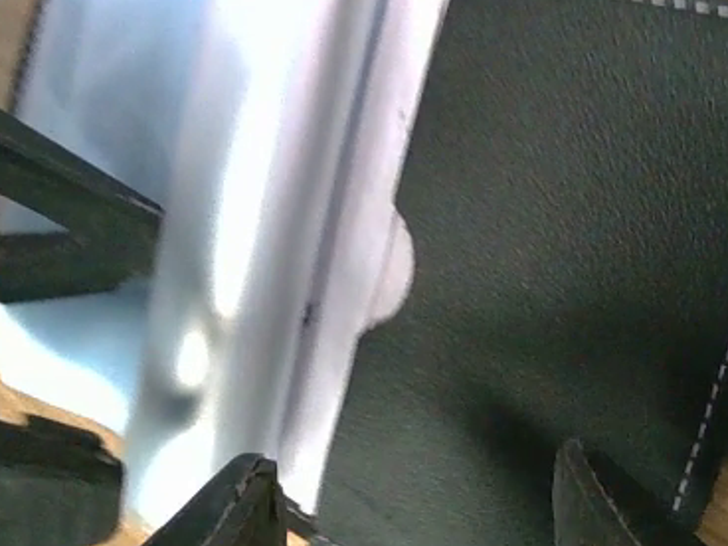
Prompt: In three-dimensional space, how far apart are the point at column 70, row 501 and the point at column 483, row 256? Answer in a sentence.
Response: The distance separating the point at column 70, row 501 and the point at column 483, row 256 is roughly 6.9 centimetres.

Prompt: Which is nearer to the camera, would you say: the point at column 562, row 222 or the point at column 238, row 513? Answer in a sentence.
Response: Of the point at column 238, row 513 and the point at column 562, row 222, the one nearer the lens is the point at column 238, row 513.

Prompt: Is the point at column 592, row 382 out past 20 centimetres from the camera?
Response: Nope

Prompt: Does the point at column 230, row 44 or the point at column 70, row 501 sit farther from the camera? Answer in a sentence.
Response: Comparing how far the point at column 230, row 44 and the point at column 70, row 501 are from the camera, the farther is the point at column 230, row 44.

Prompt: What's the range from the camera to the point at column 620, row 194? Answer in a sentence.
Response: The camera depth at the point at column 620, row 194 is 11.4 centimetres.

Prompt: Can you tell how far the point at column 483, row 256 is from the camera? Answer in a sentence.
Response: Looking through the camera, the point at column 483, row 256 is about 12.5 centimetres away.

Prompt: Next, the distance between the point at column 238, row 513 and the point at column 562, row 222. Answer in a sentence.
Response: Taking depth into account, the point at column 238, row 513 and the point at column 562, row 222 are 6.6 centimetres apart.

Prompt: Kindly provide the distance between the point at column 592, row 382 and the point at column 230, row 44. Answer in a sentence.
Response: From the point at column 592, row 382 to the point at column 230, row 44 it is 7.7 centimetres.

